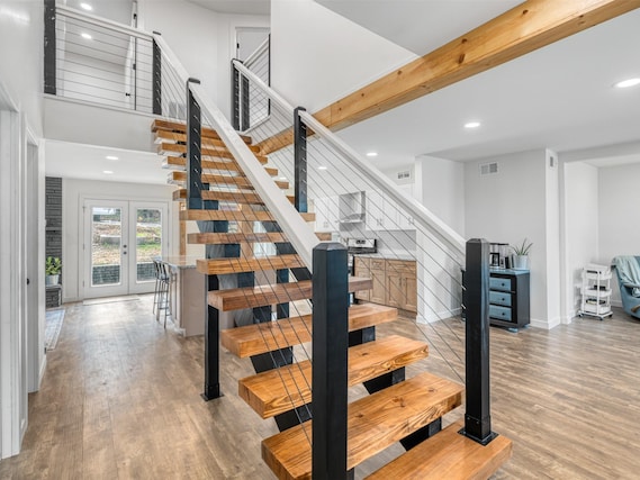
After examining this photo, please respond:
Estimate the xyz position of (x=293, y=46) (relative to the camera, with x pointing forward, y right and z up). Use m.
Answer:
(3.94, -0.29, 2.15)

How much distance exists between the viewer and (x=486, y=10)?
6.51 ft

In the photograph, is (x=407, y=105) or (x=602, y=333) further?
(x=602, y=333)

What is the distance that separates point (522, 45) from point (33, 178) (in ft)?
12.0

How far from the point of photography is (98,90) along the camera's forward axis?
23.7ft

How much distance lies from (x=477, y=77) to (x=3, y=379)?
356cm

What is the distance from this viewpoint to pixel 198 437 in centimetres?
226

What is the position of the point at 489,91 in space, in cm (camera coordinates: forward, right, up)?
(274, 135, 118)

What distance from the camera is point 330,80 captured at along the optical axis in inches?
134

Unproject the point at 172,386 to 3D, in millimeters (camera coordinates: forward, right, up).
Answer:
(3044, -1243, -1238)

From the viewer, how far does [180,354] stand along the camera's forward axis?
3.83m

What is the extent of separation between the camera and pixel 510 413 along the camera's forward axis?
2.43 meters

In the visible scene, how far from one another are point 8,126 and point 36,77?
4.38 ft

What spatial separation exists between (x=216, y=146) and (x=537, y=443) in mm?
3866

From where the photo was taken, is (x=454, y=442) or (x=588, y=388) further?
(x=588, y=388)

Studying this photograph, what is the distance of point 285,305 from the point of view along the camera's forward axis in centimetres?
243

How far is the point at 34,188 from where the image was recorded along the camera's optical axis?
2.98m

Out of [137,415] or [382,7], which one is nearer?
[382,7]

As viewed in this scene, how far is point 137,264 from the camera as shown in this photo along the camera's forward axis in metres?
7.80

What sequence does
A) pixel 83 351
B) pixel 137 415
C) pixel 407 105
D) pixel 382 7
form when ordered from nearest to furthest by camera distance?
1. pixel 382 7
2. pixel 137 415
3. pixel 407 105
4. pixel 83 351

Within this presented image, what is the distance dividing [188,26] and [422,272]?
5.44 meters

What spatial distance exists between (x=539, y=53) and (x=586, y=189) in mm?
4417

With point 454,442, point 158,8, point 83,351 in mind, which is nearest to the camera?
point 454,442
